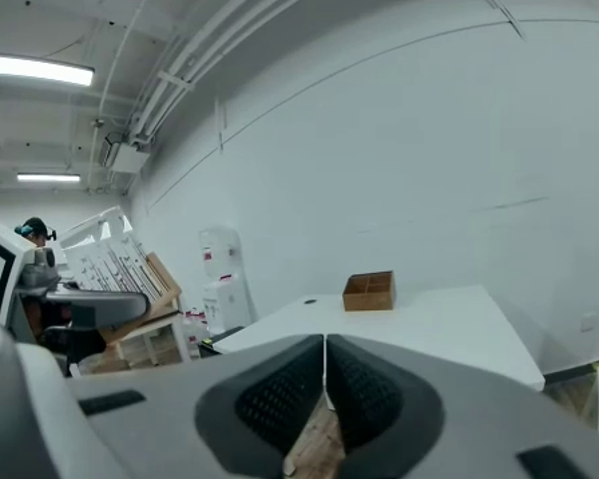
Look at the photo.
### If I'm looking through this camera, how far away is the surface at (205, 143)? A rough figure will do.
It's 2.06 m away.

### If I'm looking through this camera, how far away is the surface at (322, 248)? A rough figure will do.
It's 1.29 m away.

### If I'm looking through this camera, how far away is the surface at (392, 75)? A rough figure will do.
It's 0.92 m away.

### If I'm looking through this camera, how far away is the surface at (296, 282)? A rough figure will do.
It's 1.44 m away.

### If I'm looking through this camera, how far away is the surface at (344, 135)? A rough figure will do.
It's 1.14 m away.

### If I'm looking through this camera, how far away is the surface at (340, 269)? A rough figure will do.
It's 1.23 m away.

